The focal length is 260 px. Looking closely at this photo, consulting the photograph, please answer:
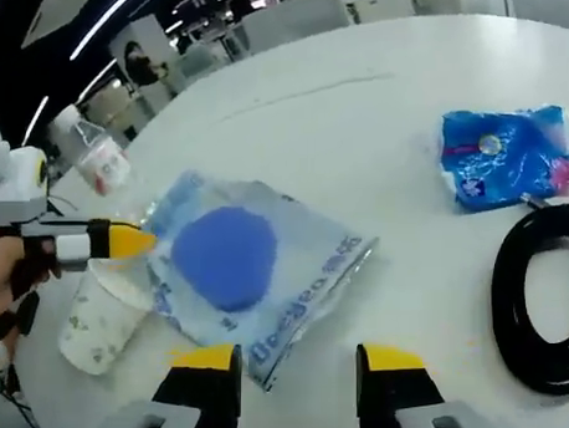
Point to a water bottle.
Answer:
(95,158)

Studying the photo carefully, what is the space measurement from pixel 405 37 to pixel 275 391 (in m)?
0.648

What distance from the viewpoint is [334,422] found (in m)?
0.095

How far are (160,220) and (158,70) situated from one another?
3.550 metres

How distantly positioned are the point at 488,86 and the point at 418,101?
0.111 m

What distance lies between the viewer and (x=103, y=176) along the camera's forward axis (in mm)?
243

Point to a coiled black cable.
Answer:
(562, 296)

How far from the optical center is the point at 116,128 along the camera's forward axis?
384.7cm

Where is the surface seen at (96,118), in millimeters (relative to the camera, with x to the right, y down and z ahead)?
(-3627, -1874, 3866)

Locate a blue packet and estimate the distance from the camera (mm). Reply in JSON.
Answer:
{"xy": [502, 161], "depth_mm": 139}

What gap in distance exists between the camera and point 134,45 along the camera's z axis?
252.4 centimetres

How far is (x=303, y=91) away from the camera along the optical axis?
0.378 m

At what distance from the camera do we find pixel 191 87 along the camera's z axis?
0.938 metres

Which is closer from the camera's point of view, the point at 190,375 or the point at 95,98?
the point at 190,375

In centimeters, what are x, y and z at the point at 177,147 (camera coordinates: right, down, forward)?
(-19.6, -12.3, 44.3)

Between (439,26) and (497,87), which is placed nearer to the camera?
(497,87)

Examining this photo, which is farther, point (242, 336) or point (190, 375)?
point (242, 336)

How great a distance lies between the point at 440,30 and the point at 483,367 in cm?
69.3

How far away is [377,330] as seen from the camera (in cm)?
12.0

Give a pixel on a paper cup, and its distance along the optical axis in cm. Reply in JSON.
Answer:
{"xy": [95, 317], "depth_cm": 14.2}

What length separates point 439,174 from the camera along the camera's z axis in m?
0.170
